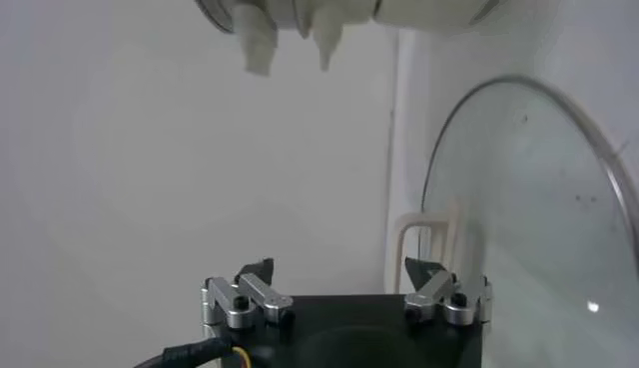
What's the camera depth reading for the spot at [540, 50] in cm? about 19.4 cm
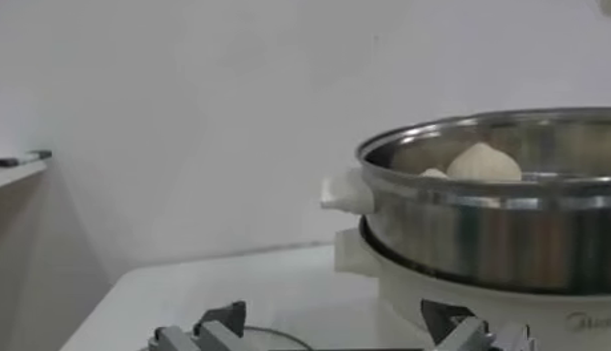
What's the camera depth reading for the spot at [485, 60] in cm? about 66.9 cm
